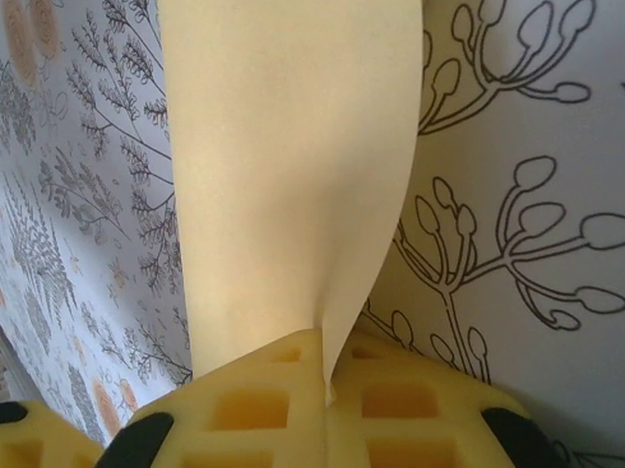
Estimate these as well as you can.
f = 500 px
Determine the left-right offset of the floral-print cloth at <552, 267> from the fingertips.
0.026m to the right or so.
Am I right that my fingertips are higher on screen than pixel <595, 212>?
No.
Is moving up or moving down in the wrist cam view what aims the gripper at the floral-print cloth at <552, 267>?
Up, in the camera frame.
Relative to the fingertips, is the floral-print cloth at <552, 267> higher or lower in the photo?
The floral-print cloth at <552, 267> is higher in the photo.
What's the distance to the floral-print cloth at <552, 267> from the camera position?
I'd estimate 0.058m.
